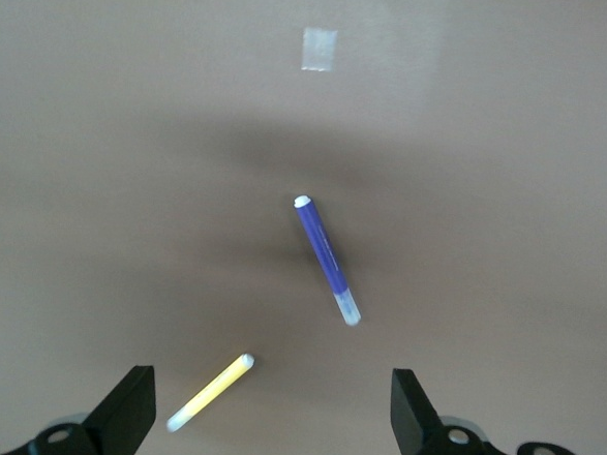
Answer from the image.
- closest to lens, the surface at (20,354) or the surface at (375,90): The surface at (375,90).
- camera depth of the surface at (353,17): 0.30 m.
- nearer item, the surface at (448,170) vs the surface at (4,366): The surface at (448,170).
- measured depth of the surface at (605,218): 0.34 m.
